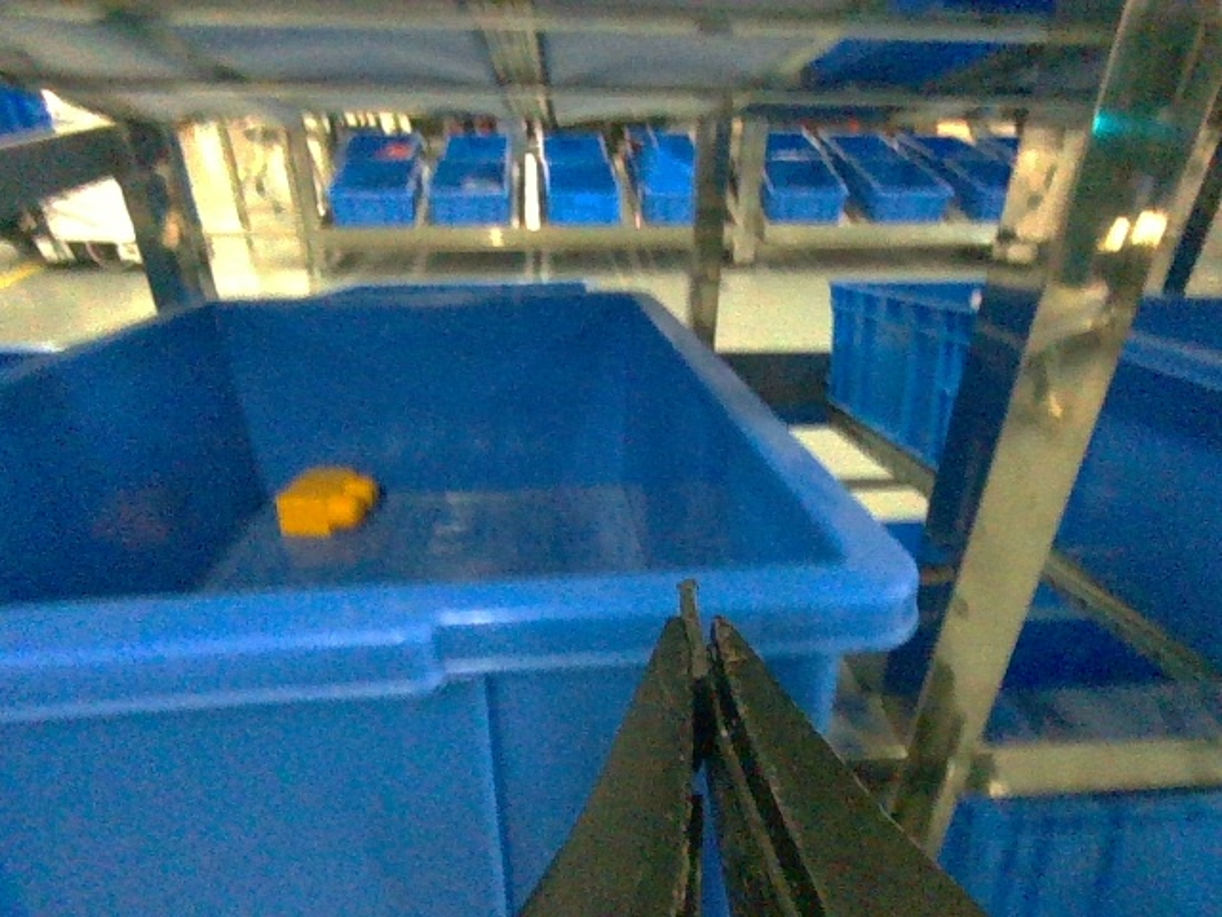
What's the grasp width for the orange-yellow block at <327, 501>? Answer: It's about 0.076 m across.
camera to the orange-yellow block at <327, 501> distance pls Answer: I'd say 0.577 m.
